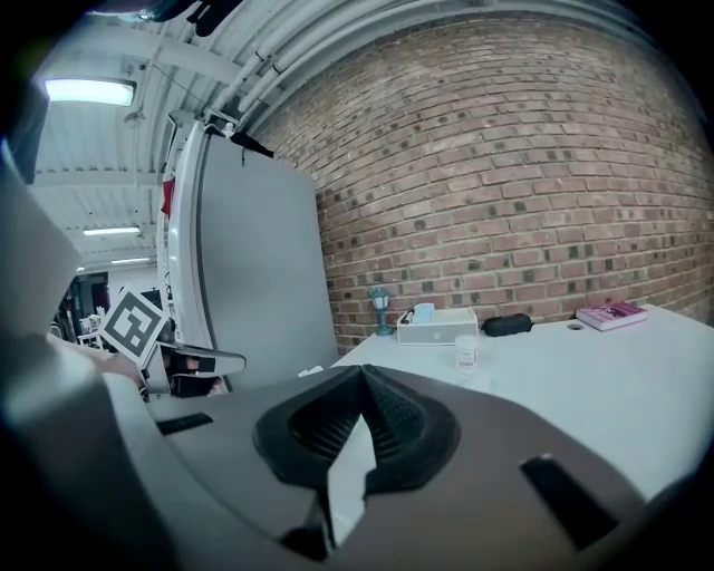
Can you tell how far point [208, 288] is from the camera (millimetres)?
347 millimetres.

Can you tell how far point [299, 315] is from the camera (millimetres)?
606 millimetres.

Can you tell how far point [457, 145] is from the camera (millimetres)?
475 millimetres.

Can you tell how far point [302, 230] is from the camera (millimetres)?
658 millimetres.

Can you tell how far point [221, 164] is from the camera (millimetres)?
365 millimetres.

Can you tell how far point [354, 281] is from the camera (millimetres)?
762 millimetres.

